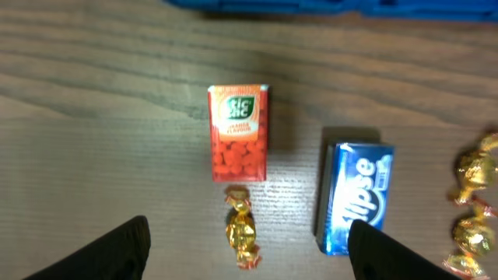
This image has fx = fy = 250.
For the blue pack to get to the gold-wrapped candy, it must be dragged across the image to the left.
For the blue pack to get to the orange box at (x=237, y=132), it must be dragged across the image to the left.
The vertical direction in the image that takes the gripper away from the gold-wrapped candy is up.
Considering only the image's vertical axis, the way the orange box at (x=237, y=132) lies from the gold-wrapped candy is up.
For the orange box at (x=237, y=132) versus the blue pack in the camera frame, the vertical direction is up.
